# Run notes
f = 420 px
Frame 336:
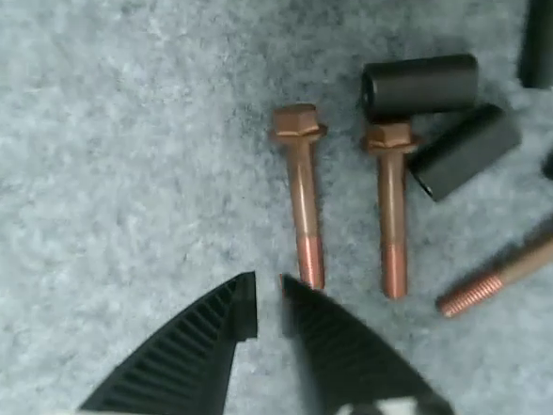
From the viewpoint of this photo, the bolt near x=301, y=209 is 0.157 meters away.
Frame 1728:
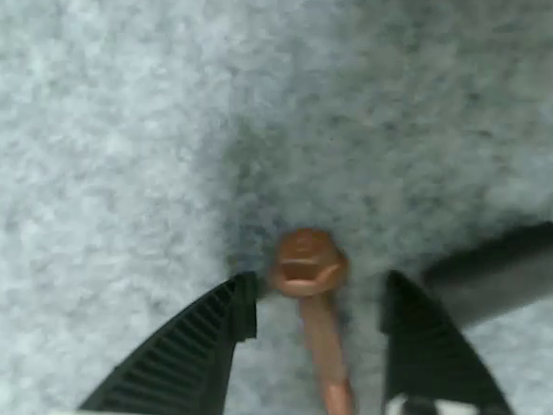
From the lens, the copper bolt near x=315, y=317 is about 0.116 meters away.
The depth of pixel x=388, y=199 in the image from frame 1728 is 0.112 meters.
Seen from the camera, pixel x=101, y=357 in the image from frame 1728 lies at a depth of 0.131 meters.
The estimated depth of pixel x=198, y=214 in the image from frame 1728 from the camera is 0.113 meters.
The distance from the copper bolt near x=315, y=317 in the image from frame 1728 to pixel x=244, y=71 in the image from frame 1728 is 0.066 meters.
